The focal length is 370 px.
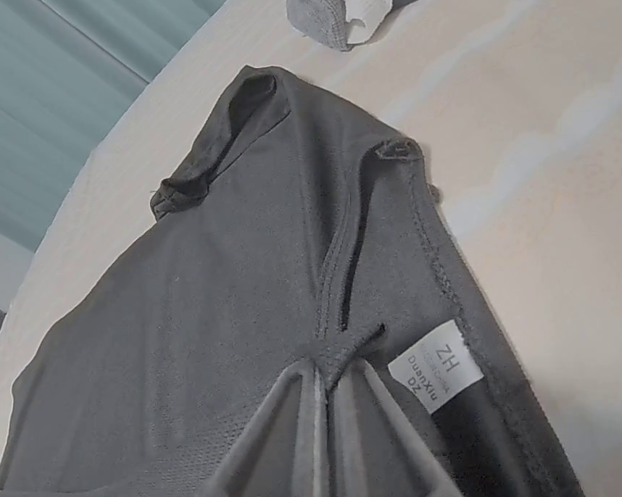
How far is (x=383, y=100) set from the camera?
0.612ft

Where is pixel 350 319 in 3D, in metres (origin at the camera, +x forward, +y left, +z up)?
(0.143, -0.015, -0.027)

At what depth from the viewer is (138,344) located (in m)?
0.234

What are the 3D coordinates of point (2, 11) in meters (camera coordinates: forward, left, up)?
(1.132, 1.378, 0.951)

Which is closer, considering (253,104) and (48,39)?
(253,104)

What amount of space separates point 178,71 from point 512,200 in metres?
0.912

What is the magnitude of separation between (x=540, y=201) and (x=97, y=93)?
1.896m

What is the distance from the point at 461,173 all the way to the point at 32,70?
1.988 m

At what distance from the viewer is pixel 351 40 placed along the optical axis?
0.235 meters

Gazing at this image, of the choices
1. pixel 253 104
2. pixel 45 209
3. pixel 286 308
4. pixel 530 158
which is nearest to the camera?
pixel 530 158

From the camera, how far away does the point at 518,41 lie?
5.32 inches

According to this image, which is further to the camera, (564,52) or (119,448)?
(119,448)

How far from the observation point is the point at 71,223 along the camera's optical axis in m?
0.806

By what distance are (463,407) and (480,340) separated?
19 mm

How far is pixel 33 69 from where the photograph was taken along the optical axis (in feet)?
4.475

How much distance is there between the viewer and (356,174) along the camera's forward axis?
6.10 inches

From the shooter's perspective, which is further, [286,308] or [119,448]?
[119,448]

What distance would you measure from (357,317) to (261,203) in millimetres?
105

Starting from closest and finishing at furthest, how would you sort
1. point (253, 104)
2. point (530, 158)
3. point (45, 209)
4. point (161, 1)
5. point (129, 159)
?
point (530, 158) → point (253, 104) → point (129, 159) → point (161, 1) → point (45, 209)

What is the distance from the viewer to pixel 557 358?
0.087 meters

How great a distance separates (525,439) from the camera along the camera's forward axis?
84mm

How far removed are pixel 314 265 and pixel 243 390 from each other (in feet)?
0.197

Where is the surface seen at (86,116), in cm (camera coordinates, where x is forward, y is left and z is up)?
(158.9, 110.6, 60.0)
